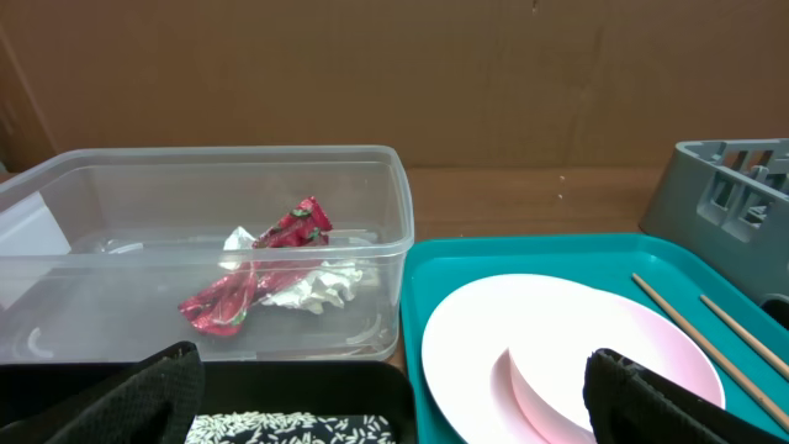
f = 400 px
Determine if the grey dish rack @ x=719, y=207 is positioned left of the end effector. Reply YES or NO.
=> NO
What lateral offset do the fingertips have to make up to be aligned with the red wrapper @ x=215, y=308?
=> It comes to 11.8 cm to the left.
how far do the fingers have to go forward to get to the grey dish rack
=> About 28.2 cm along the axis.
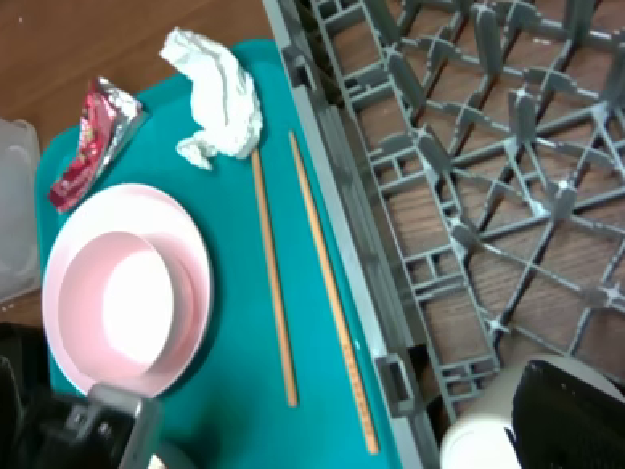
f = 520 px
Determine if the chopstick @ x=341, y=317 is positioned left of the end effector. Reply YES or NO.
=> NO
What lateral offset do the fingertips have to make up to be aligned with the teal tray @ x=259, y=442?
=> It comes to 0.5 cm to the left.
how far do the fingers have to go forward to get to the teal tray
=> About 20.4 cm along the axis.
